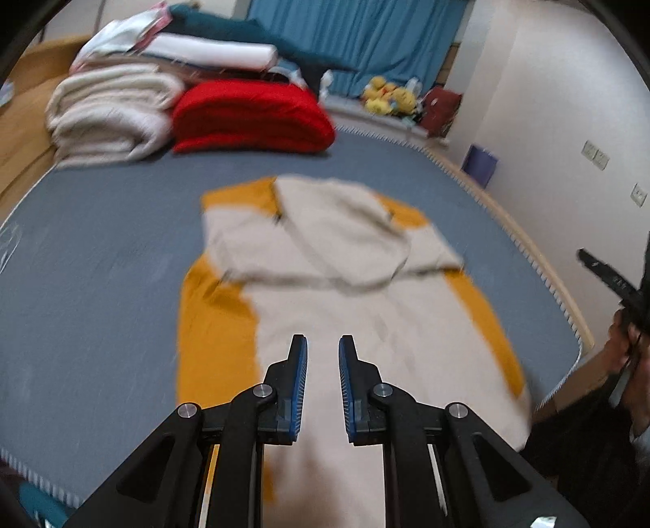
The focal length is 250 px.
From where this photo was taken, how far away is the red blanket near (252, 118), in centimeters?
approx. 65.4 centimeters
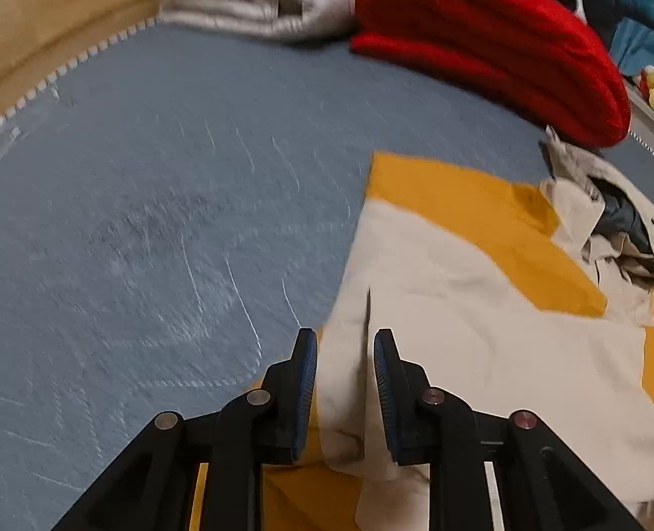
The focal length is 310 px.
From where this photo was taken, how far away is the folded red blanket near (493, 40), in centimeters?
approx. 35.0 centimeters
